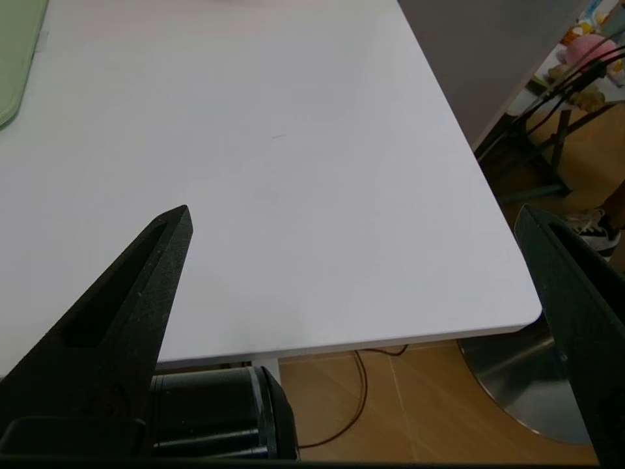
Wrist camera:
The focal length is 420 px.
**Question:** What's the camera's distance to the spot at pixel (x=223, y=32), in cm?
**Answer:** about 43.6 cm

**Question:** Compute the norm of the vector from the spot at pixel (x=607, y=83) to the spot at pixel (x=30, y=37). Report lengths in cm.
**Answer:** about 125.3 cm

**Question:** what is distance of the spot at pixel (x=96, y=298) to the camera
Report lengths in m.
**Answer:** about 0.082 m

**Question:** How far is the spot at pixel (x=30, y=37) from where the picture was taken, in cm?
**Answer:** about 36.1 cm

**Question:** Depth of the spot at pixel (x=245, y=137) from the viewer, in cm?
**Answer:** about 36.0 cm

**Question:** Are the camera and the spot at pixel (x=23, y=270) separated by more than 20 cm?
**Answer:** yes

